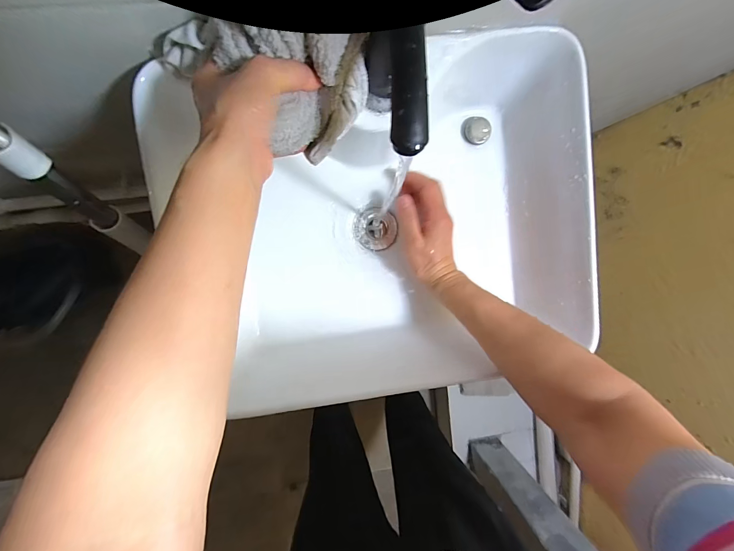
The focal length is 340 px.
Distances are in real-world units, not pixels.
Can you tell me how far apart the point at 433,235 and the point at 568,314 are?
19.1 centimetres

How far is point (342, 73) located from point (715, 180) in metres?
0.699

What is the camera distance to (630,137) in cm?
73.1

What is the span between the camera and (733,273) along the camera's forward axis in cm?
57.6

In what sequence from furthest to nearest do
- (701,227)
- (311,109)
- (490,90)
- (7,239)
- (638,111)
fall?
(7,239) → (638,111) → (701,227) → (490,90) → (311,109)

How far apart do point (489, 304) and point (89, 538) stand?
1.149 ft

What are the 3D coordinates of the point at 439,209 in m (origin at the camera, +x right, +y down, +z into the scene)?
(0.088, -0.080, 0.410)

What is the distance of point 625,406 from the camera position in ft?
0.865

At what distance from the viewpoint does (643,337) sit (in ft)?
2.450

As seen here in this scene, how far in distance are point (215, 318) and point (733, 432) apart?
34.50 inches

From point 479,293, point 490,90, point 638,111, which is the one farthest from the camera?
point 638,111

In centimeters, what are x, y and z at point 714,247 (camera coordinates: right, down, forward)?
(61.3, -4.9, 59.8)

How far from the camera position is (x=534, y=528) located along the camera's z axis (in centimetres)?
77.1

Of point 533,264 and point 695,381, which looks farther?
point 695,381

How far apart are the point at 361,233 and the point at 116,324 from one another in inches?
12.96

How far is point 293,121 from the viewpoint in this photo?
274mm

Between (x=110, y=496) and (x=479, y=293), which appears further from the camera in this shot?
(x=479, y=293)

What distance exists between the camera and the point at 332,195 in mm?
456

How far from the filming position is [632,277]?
2.510 ft

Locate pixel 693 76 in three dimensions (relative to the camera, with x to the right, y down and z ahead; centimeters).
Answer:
(58.5, -35.7, 60.7)

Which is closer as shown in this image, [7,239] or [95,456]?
[95,456]

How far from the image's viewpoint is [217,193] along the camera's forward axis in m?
0.212

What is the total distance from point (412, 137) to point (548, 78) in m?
0.267
